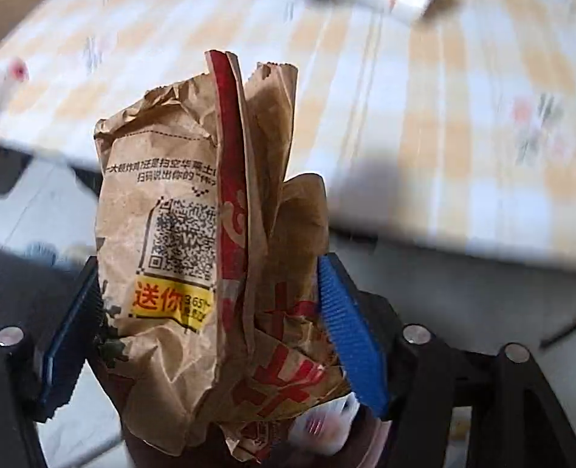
The camera sees the crumpled brown paper bag seen at (176, 240) at a depth of 4in.
The surface at (276, 143) sits 5in from the camera.
Straight-line distance, the surface at (339, 283) to the crumpled brown paper bag seen at (176, 240): 2in.
The camera sees the surface at (339, 283) at a depth of 4in.
From the look of it, the surface at (155, 356) is 4in from the camera.
The estimated distance from the surface at (181, 77) to the surface at (75, 244) is 28in.
From the viewpoint of this photo, the surface at (241, 389) is 4in away.
From the viewpoint of this photo, the surface at (181, 77) is 12in away.
